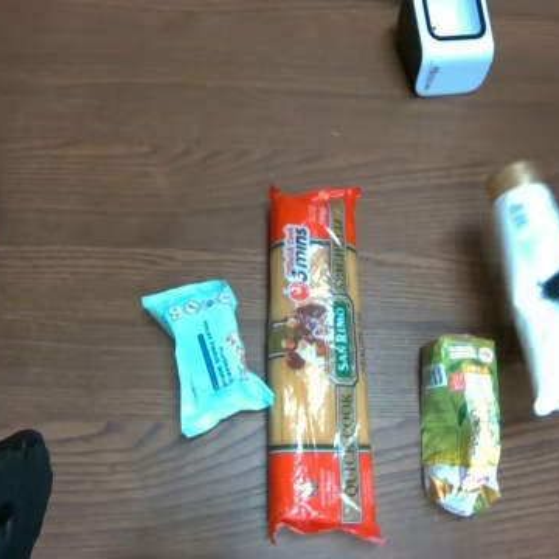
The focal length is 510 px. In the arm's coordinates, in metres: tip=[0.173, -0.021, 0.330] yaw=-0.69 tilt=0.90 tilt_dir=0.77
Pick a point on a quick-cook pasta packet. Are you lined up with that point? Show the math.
Quick-cook pasta packet: at (322, 479)
Going straight down, the gripper lands at: (244, 499)
Gap right in the image ≈ 0.057 m
Gap up in the image ≈ 0.014 m
Image right, in the arm's axes = (cos(yaw), sin(yaw)) = (cos(-0.69), sin(-0.69)) = (0.771, -0.637)
Image up, in the arm's axes = (-sin(yaw), cos(yaw)) = (0.637, 0.771)
Move = gap right × image right + gap up × image up = 0.057 × (0.771, -0.637) + 0.014 × (0.637, 0.771) = (0.053, -0.026) m
Target = tip + move = (0.173, -0.021) + (0.053, -0.026) = (0.226, -0.047) m
Length of the move = √(0.053² + (-0.026)²) = 0.059 m
Lined up (within 0.02 m)? 0.059 ≥ 0.02, so no
